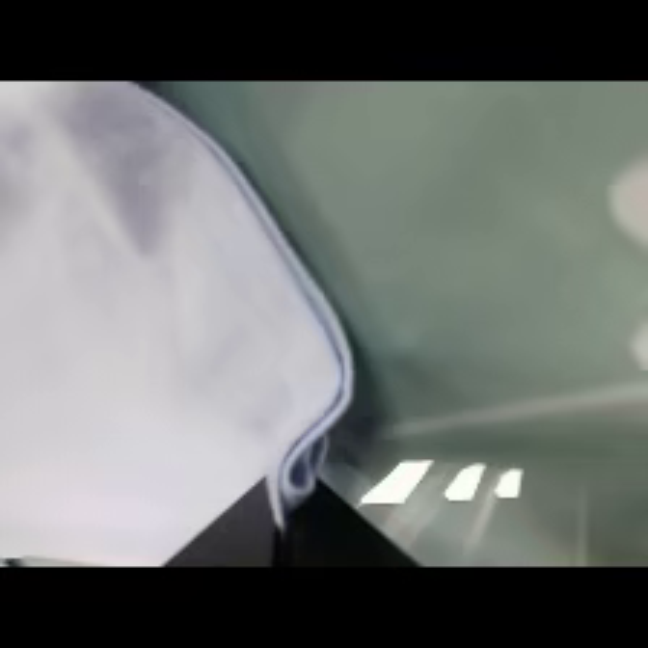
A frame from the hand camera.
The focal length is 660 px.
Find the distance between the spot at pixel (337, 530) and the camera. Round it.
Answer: 0.15 meters
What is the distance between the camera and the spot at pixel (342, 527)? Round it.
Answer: 0.15 meters
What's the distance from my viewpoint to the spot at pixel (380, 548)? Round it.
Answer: 0.14 meters
